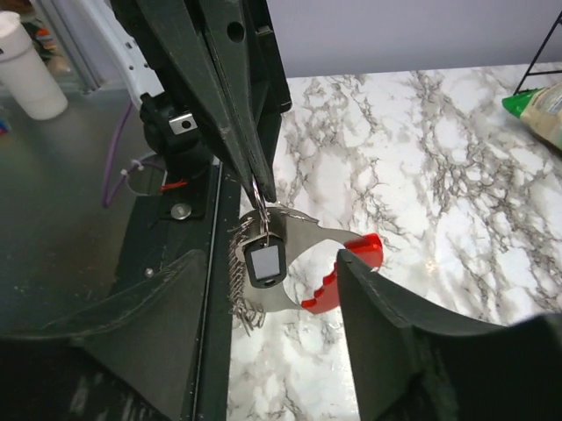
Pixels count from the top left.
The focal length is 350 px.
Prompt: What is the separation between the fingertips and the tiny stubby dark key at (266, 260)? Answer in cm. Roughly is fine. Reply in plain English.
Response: From the fingertips, the distance to the tiny stubby dark key at (266, 260) comes to 3 cm.

